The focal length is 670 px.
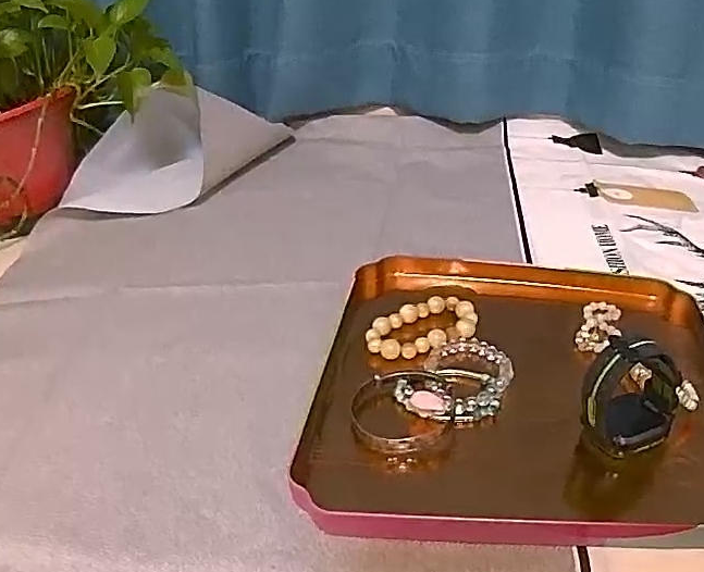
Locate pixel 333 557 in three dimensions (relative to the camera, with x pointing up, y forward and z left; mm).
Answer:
(-126, 299, 12)

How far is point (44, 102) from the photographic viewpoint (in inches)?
25.09

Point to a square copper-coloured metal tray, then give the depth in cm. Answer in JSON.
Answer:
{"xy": [533, 488], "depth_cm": 32.4}

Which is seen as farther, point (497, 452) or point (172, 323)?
point (172, 323)

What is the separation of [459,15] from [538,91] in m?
0.149

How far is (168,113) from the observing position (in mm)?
720

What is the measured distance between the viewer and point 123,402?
41.8 centimetres

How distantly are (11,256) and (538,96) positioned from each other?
0.648 m

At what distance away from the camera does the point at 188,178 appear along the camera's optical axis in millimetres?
716

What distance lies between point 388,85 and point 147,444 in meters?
0.618

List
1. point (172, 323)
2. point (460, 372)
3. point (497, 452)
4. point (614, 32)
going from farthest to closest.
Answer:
1. point (614, 32)
2. point (172, 323)
3. point (460, 372)
4. point (497, 452)

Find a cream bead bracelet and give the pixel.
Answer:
(421, 325)

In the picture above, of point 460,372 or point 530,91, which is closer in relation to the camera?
point 460,372

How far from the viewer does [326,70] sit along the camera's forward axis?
0.835m

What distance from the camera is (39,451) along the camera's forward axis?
0.386 metres

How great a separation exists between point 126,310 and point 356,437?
24.9cm

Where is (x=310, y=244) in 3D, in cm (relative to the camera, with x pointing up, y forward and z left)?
(3.7, 59.2, 3.7)

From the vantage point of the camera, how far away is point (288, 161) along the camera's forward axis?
788 mm

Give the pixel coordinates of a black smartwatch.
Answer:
(630, 403)

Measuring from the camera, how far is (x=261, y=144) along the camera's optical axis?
78.2 cm
